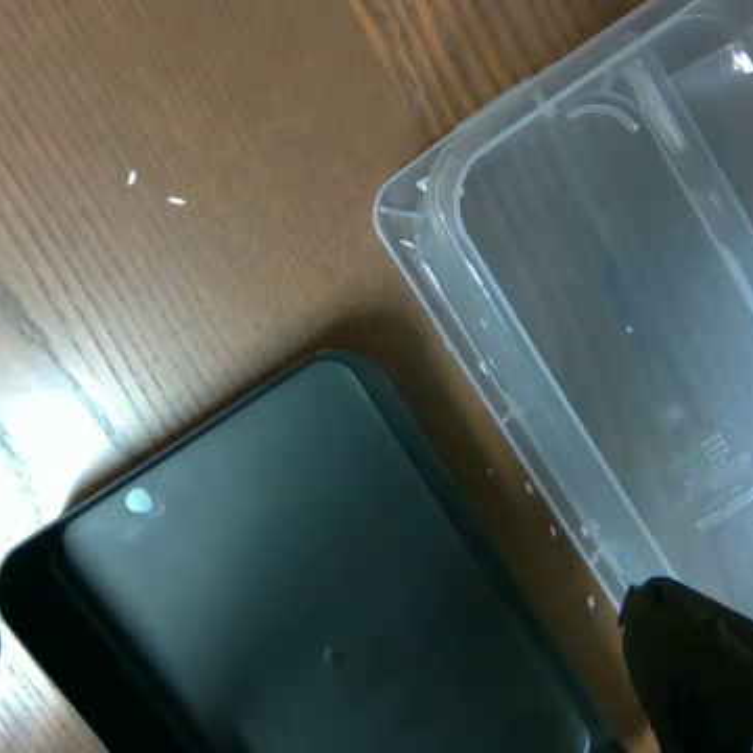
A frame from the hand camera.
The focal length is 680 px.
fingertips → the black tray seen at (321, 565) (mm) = 239
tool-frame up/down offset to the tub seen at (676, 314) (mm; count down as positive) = 40
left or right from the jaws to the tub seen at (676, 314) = right
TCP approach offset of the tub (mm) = 226
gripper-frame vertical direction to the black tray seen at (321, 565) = down
